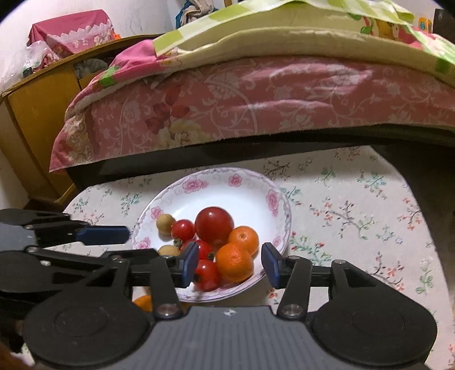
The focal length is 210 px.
Can I get the width of the orange at (234, 261) in centimeters?
Answer:
3.1
which is nearer, the orange at (234, 261) or the tan round fruit at (165, 221)
Answer:
orange
how far away is the pink floral quilt from the camera in this shot
In centimeters, please.
Answer:
26.1
